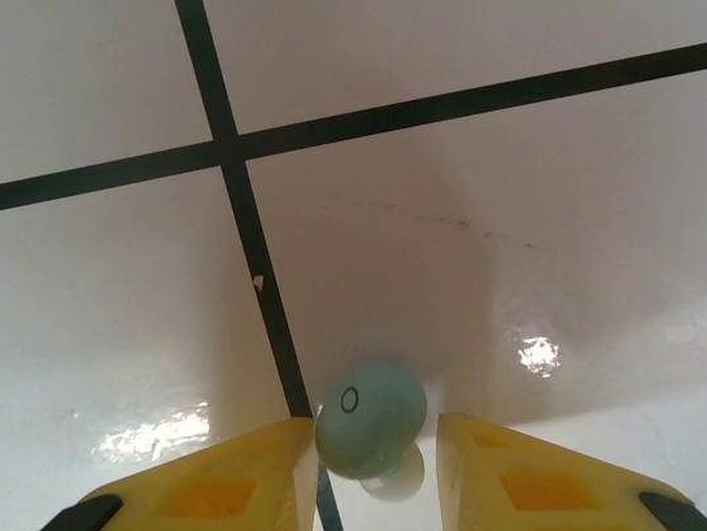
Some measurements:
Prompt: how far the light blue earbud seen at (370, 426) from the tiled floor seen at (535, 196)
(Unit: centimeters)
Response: 4.7 centimetres.

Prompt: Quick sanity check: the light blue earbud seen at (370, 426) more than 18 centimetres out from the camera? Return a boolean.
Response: False

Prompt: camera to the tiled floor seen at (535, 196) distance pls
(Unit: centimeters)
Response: 8.4 centimetres.

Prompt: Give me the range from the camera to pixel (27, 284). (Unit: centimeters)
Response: 8.6 centimetres.

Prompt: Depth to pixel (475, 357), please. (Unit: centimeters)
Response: 9.4 centimetres.

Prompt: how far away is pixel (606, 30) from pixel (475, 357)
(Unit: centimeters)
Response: 5.8 centimetres.

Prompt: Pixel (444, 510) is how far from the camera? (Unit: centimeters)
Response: 8.9 centimetres.

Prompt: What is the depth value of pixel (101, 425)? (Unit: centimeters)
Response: 9.6 centimetres.

